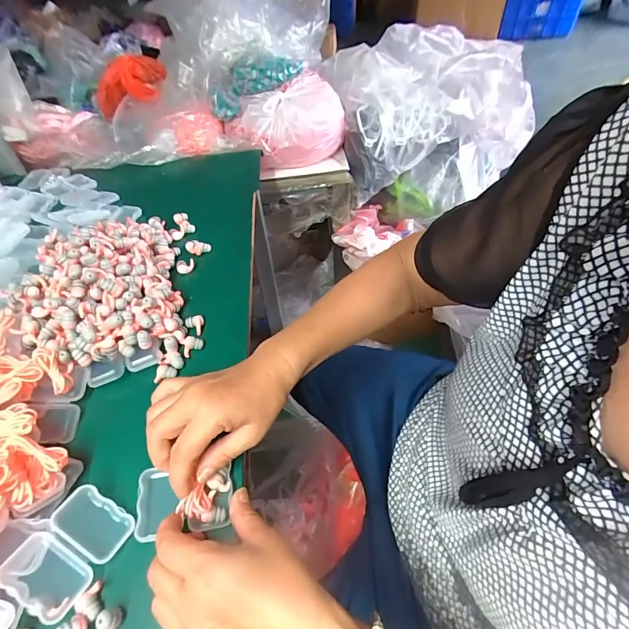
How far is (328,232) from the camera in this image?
1.54 m

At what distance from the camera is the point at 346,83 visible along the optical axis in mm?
828

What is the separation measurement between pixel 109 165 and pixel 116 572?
26.13 inches

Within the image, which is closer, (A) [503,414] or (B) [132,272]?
(A) [503,414]

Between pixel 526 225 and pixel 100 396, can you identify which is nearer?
pixel 526 225

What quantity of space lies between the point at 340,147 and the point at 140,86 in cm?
49.1

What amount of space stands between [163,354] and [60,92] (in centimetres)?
90.2

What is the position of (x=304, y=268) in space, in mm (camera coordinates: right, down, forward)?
(-36, -158, 1296)

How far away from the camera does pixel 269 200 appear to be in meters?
0.82

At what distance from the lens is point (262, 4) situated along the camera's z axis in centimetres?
98.5

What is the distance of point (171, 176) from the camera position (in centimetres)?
71.2

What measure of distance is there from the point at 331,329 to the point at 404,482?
180 millimetres

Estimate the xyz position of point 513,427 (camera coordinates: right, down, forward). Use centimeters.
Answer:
(13.4, 7.7, 25.8)

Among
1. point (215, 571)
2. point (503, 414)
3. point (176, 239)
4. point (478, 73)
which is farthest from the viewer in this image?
point (478, 73)

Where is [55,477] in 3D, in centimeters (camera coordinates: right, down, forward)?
(-21.2, 13.3, 29.6)

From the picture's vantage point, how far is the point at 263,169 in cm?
78.3

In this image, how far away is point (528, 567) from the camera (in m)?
0.23

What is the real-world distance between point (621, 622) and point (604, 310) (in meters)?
0.15

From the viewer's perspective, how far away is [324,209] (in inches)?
33.95

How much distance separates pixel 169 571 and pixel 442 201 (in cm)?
89.3

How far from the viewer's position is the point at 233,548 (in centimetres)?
23.9

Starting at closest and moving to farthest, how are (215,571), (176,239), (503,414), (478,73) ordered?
1. (215,571)
2. (503,414)
3. (176,239)
4. (478,73)

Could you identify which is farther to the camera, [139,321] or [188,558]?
[139,321]
